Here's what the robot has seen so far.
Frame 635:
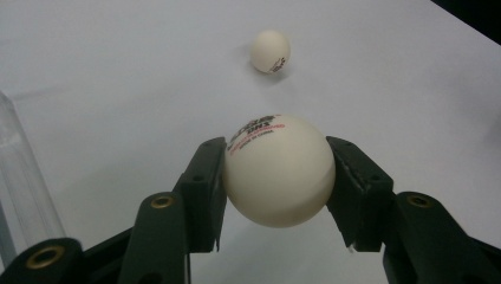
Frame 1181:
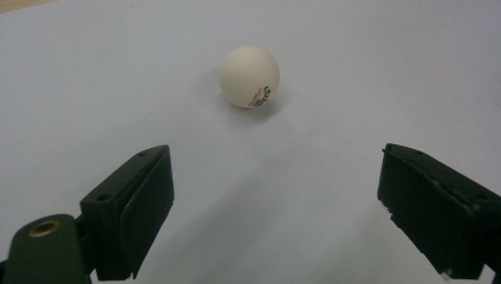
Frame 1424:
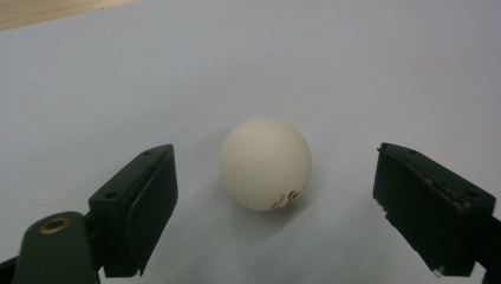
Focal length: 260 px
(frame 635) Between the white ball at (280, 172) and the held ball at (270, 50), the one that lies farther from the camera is the held ball.
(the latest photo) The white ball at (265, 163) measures 4 centimetres across.
